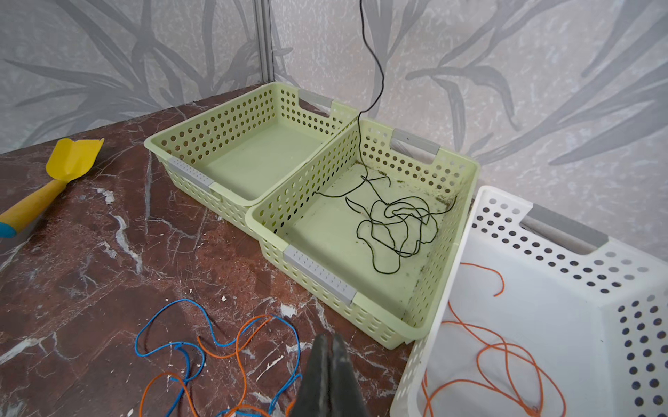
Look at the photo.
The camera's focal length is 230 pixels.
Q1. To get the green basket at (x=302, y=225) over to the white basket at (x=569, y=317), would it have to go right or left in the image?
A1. right

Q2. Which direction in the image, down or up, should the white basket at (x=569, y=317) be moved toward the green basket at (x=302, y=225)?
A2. up

